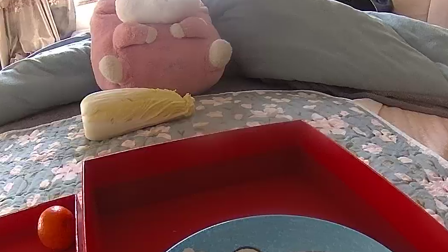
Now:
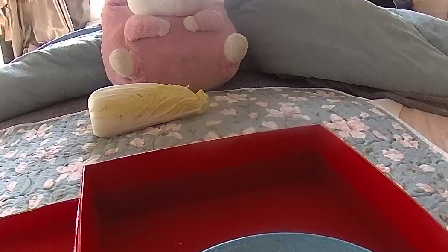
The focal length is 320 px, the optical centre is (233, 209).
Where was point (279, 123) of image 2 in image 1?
[263, 123]
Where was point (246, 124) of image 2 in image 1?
[232, 125]
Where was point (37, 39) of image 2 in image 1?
[23, 49]
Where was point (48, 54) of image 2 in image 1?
[38, 61]
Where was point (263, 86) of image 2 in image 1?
[247, 90]
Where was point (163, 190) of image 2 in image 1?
[156, 183]
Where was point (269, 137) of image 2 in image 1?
[255, 133]
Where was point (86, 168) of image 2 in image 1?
[86, 163]
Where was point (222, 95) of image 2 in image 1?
[208, 99]
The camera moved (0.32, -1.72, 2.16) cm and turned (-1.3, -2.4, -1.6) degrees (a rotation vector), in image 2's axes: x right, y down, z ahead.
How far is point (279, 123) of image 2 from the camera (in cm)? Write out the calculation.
Match in image 1: (263, 123)
Lens distortion: small
Without the rotation = (263, 123) rotated by (1.3, 2.4, 1.6) degrees = (279, 116)
Disparity in y = 116 - 123 = -7 px, too small to triangulate
Depth: about 48.0 cm
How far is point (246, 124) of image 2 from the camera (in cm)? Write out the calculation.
Match in image 1: (232, 125)
Lens distortion: small
Without the rotation = (232, 125) rotated by (1.3, 2.4, 1.6) degrees = (248, 117)
Disparity in y = 117 - 124 = -7 px, too small to triangulate
Depth: about 47.9 cm
